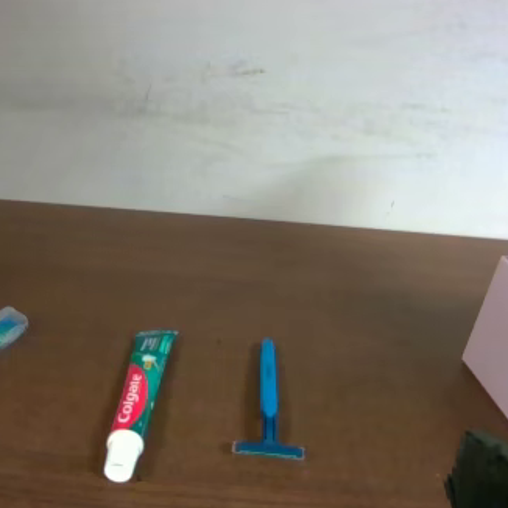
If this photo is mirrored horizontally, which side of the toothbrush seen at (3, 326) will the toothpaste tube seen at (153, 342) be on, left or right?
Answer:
left
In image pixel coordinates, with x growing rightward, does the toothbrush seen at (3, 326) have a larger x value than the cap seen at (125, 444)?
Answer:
no
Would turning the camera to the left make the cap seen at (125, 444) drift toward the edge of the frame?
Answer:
no
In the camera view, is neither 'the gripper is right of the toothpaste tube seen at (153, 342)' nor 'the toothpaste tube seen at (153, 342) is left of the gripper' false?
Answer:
yes
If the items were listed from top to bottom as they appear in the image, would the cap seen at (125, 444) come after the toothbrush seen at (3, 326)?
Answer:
yes
